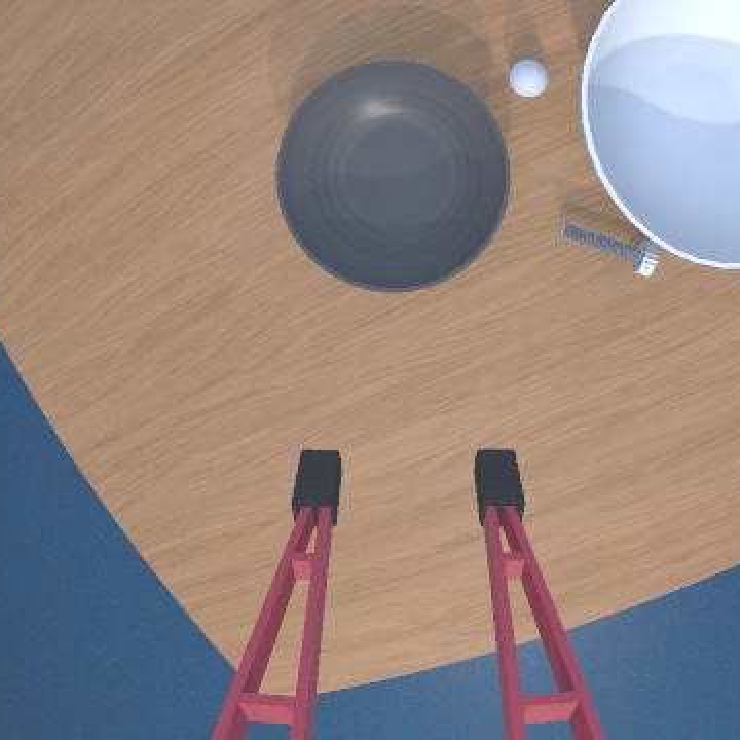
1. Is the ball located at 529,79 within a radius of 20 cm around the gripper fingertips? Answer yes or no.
no
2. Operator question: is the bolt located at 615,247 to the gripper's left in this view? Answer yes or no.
no
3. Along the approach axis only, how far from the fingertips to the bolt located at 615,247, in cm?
27.1 cm
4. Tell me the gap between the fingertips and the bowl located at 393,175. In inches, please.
12.2 in
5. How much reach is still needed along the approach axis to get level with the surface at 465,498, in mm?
244 mm
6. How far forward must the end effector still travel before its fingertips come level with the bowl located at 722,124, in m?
0.297 m
